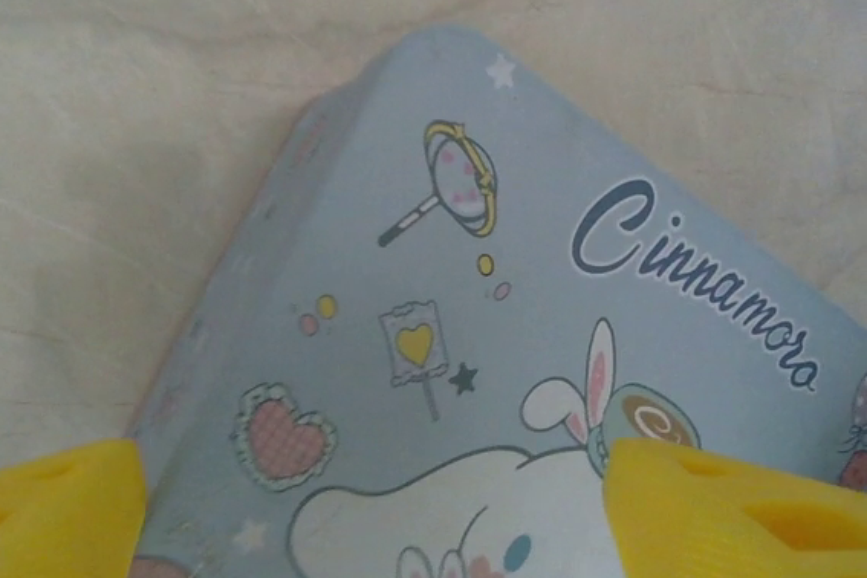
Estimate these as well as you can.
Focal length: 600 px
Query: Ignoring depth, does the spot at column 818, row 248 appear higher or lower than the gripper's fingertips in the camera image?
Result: higher
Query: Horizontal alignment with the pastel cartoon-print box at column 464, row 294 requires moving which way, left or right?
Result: right
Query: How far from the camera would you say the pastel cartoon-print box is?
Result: 10.5 centimetres
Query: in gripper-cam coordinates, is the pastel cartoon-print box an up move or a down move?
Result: up
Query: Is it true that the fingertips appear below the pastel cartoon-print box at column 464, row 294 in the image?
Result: yes
